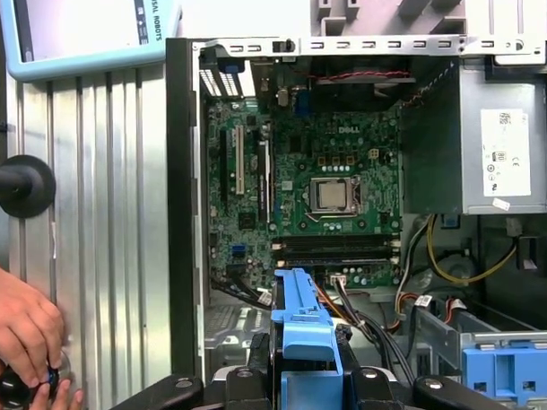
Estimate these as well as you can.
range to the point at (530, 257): 314 millimetres.
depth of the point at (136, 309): 468 millimetres.
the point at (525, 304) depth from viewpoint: 352 millimetres.
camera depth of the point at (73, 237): 471 millimetres.
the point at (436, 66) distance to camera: 329 millimetres.
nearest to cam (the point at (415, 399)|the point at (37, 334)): The point at (415, 399).
